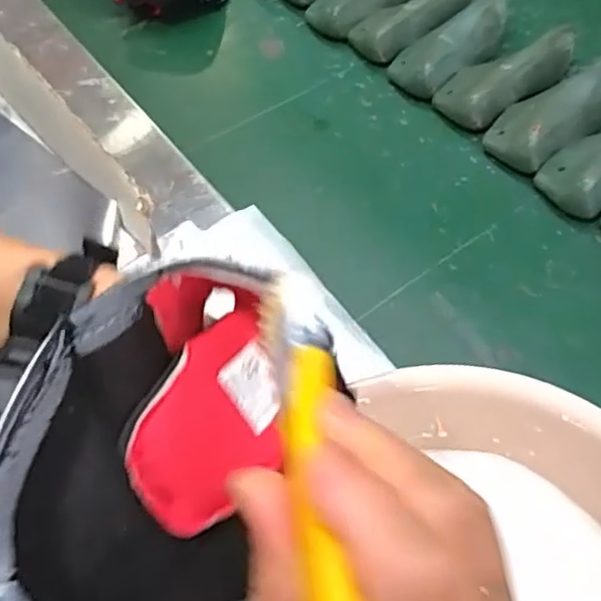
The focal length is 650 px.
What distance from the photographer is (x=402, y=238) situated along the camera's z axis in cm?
67.1

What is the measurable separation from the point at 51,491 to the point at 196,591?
0.235ft

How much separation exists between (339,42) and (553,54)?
289 millimetres

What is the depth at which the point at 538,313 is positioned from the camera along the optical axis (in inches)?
23.93

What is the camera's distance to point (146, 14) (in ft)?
2.963

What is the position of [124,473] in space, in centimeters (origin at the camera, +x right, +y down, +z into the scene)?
(-7.2, 6.8, 28.8)

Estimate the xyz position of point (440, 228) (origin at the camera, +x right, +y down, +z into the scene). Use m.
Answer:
(0.149, -0.082, 0.676)

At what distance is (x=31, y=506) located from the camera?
27.0 cm

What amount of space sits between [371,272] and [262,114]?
27.3 centimetres

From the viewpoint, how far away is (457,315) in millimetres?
615

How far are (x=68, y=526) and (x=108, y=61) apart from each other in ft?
2.563

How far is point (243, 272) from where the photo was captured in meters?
0.292

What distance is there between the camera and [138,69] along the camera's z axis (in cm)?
88.2

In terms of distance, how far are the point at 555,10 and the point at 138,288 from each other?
0.848 m

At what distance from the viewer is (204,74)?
33.96 inches

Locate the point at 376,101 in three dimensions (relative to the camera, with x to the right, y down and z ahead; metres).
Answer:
(0.098, -0.259, 0.795)

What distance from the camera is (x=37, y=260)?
1.199 ft
